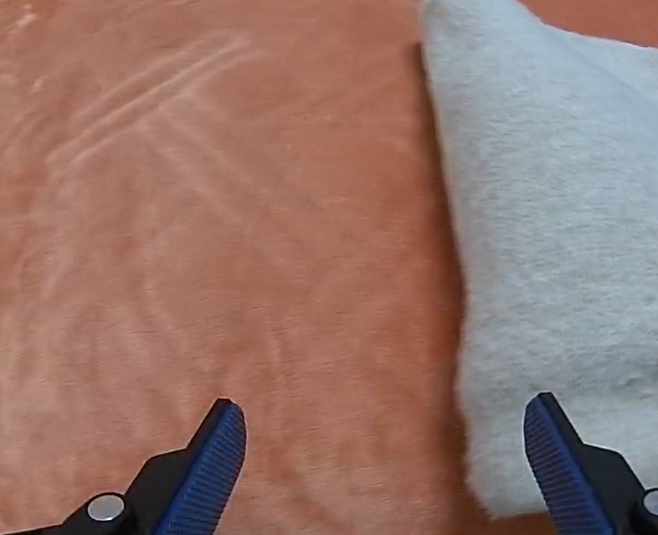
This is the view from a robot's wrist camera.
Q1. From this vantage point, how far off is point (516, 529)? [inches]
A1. 6.8

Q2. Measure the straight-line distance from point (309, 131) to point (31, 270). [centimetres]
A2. 15.3

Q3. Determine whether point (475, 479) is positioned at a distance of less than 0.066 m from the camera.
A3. No.

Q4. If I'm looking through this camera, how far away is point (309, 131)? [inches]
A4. 10.2

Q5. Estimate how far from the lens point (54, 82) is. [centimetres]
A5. 27.4

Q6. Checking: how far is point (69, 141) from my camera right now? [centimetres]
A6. 25.0

